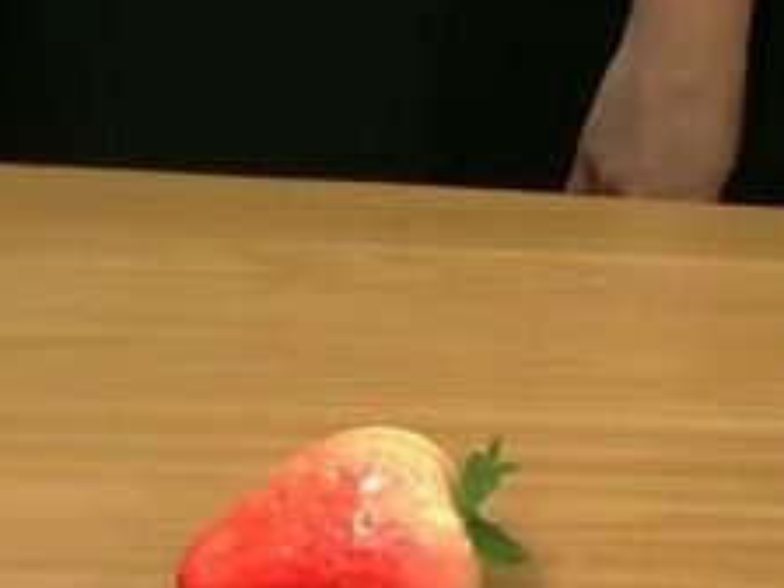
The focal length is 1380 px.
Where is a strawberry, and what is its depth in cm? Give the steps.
Pixel: (341, 565)
Edge pixels: (190, 547), (519, 547)
Apparent span = 519 − 190 = 329 px
True span ≈ 8.0 cm
Distance from the camera = focal length × true span / apparent span = 1380 × 8.0 / 329 = 33.6 cm
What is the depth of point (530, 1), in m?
0.664
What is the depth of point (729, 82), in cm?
64.4
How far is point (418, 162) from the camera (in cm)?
70.2
